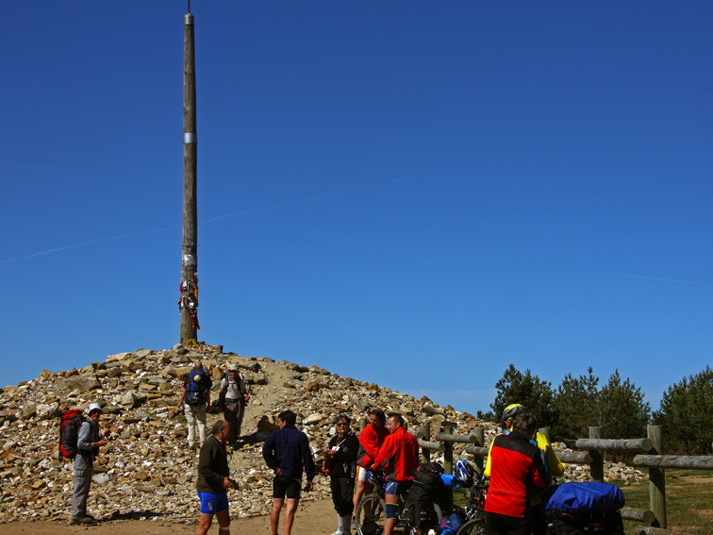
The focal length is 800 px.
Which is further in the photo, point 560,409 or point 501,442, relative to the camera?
point 560,409

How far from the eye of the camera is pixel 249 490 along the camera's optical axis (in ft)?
60.6

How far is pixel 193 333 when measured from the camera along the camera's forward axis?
31.4m

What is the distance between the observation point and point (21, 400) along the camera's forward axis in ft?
85.9

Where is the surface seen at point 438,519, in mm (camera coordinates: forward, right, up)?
(10780, 1111, -3427)

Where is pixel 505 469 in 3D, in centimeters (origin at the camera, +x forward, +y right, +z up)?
(686, 130, -176)

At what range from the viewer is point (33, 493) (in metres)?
18.5

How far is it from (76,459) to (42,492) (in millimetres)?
4142

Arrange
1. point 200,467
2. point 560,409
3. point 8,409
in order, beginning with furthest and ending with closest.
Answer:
point 560,409, point 8,409, point 200,467

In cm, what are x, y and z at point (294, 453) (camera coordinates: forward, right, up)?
(1158, -89, -269)

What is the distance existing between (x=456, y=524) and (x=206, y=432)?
42.0 feet

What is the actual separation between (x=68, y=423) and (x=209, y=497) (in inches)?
254

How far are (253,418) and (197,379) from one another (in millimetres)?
3874

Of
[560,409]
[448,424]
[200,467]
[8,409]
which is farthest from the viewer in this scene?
[560,409]

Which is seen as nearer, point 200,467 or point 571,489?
point 571,489

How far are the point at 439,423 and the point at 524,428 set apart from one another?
18.4 metres

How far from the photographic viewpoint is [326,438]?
2231 cm

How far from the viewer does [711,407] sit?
181ft

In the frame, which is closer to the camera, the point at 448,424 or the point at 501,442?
the point at 501,442

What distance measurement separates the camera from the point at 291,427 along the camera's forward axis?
1181 cm

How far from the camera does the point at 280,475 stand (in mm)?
11586

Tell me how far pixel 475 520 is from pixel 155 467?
12.3 meters

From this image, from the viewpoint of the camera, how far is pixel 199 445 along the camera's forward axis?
21373 millimetres
